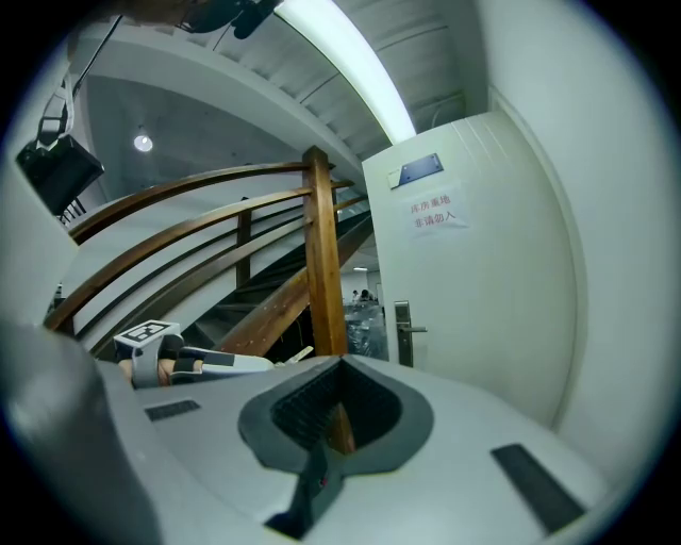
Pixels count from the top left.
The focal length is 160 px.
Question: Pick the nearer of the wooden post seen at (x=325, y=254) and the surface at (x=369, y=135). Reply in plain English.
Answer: The wooden post seen at (x=325, y=254) is closer.

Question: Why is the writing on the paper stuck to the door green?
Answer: The writing on that paper is actually red, not green.

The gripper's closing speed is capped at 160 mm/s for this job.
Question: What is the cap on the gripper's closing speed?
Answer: 160 mm/s

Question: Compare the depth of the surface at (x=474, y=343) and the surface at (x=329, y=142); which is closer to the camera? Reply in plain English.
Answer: That would be the surface at (x=474, y=343).

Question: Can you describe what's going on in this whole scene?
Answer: A fisheye view looks past a dark gripper toward a staircase with brown wooden railings. A pale door with a paper notice stands on the right, and a long bright light runs across the ceiling. Another handheld device with a black and white marker is visible on the left.

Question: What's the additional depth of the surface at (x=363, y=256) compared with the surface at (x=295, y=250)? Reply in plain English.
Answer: Roughly 1.85 meters farther from the camera.

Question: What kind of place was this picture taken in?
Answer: It was taken indoors, beside a staircase and a door.

